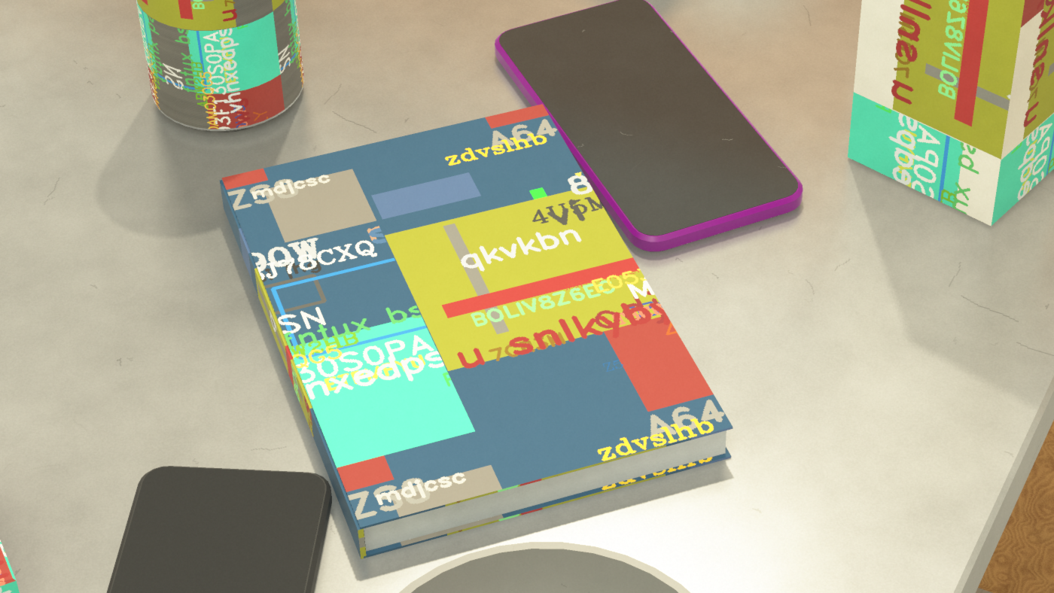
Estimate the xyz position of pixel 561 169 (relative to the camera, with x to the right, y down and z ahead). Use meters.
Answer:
(0.014, -0.051, 0.917)

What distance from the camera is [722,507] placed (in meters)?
0.800

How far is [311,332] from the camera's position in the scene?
2.784 feet

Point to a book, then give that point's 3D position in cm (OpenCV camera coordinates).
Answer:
(467,329), at (-2.2, 1.2, 84.8)

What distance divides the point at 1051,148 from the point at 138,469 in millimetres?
388

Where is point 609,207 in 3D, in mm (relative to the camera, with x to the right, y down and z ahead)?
(33, -36, 917)

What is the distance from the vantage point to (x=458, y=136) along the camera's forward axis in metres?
0.935

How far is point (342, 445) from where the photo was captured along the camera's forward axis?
0.805 m

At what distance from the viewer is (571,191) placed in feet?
2.976

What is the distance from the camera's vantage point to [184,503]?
2.611ft

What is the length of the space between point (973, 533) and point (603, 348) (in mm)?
150

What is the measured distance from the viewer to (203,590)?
76.6 cm

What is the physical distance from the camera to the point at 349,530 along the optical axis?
0.796 meters

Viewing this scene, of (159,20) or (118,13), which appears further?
(118,13)

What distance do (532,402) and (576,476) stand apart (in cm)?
3.5

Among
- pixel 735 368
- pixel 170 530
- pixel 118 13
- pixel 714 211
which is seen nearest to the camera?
pixel 170 530

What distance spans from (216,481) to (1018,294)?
0.317 metres

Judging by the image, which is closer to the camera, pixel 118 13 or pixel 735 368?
pixel 735 368
